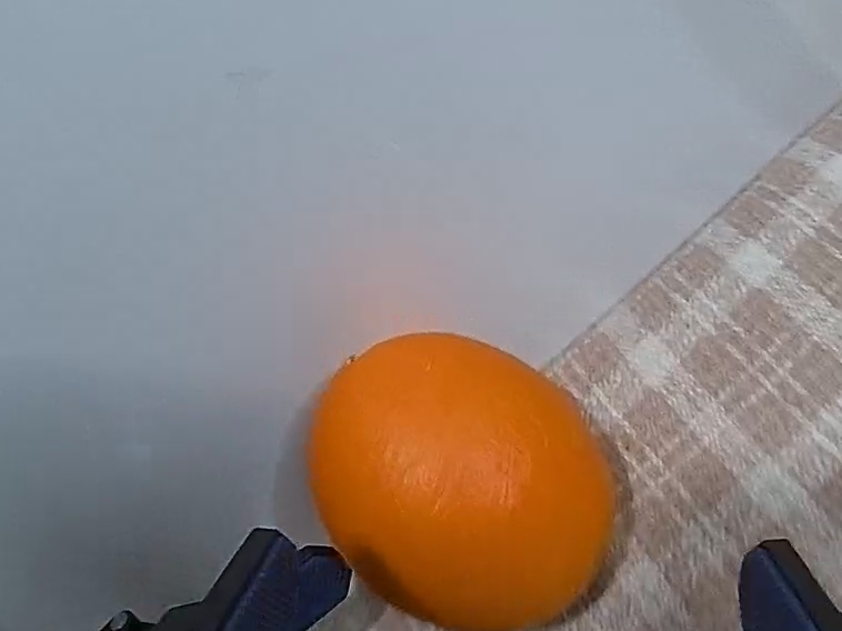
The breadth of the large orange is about 73 mm.
